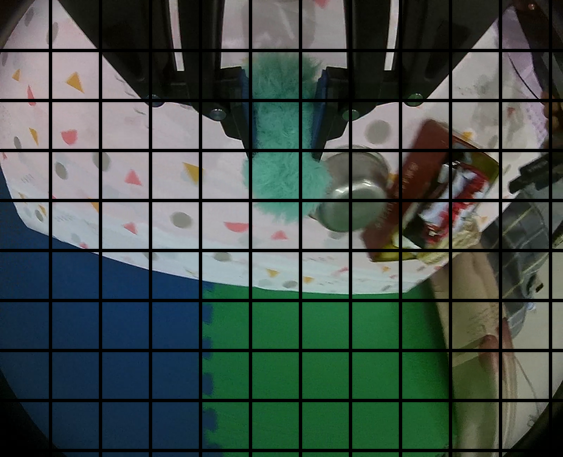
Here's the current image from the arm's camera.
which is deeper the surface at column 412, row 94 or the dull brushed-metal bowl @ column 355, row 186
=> dull brushed-metal bowl @ column 355, row 186
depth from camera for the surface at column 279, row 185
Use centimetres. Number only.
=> 11.7
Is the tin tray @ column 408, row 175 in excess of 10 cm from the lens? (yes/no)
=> yes
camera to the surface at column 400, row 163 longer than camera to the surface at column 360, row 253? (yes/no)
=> no
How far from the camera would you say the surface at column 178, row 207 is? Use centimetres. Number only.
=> 26.8
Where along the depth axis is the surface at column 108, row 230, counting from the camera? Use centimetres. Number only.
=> 27.9
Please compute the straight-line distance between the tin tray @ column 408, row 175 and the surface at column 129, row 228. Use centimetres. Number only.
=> 41.6
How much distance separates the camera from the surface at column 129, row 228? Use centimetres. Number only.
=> 28.1
